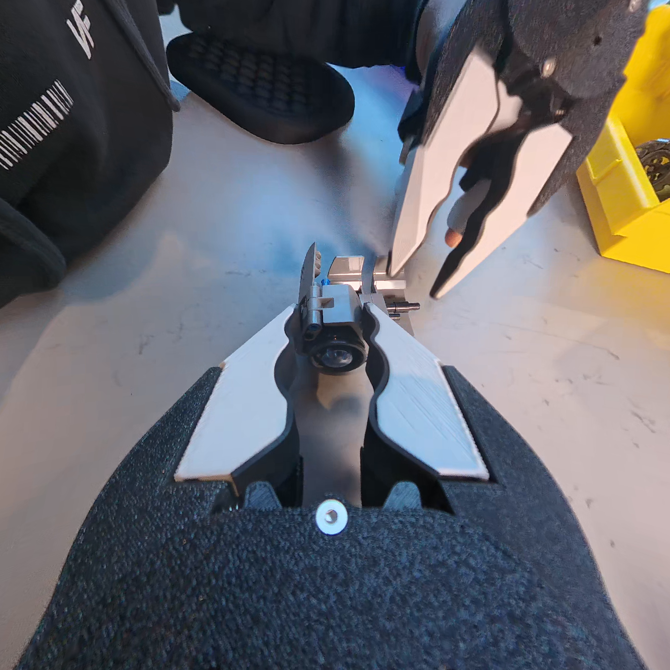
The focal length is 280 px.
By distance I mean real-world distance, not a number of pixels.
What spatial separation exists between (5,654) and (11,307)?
15.7cm

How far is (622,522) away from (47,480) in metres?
0.294

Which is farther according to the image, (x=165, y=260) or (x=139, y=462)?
(x=165, y=260)

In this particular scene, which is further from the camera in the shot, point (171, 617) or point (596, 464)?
point (596, 464)

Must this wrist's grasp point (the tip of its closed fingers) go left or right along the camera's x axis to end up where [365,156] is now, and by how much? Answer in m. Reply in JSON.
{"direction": "right", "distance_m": 0.029}

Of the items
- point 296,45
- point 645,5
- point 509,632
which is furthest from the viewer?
point 296,45

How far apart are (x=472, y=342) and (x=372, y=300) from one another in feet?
0.261

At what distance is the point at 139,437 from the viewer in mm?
141

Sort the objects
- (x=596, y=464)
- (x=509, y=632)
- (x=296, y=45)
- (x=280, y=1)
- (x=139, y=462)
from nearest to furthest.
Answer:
(x=509, y=632), (x=139, y=462), (x=596, y=464), (x=280, y=1), (x=296, y=45)

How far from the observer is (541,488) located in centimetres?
6.0

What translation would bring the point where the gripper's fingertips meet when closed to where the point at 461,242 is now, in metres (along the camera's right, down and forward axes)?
(0.075, -0.041, 0.015)

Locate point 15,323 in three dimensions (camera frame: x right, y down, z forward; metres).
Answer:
(-0.177, -0.006, 0.156)

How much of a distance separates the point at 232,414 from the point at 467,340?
168 millimetres

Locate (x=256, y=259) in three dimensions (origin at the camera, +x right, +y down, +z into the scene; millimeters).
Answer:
(-55, -53, 197)

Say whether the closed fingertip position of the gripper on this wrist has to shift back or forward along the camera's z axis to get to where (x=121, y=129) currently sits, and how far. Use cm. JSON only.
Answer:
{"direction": "forward", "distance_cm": 2.1}

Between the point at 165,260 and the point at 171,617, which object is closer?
the point at 171,617

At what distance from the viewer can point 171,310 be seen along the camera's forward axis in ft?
0.565

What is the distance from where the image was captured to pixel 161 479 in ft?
0.201

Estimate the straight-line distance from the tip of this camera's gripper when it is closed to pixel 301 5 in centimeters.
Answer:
25.0

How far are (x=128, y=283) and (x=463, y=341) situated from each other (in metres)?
0.221

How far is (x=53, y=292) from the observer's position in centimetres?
16.6

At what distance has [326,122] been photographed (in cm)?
25.9

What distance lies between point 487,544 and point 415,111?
187 millimetres

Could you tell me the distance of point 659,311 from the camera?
230mm

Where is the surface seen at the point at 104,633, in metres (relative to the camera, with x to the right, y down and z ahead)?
(-0.032, 0.041, 0.039)

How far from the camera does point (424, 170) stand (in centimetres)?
14.0

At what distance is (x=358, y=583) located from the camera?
4.4 centimetres
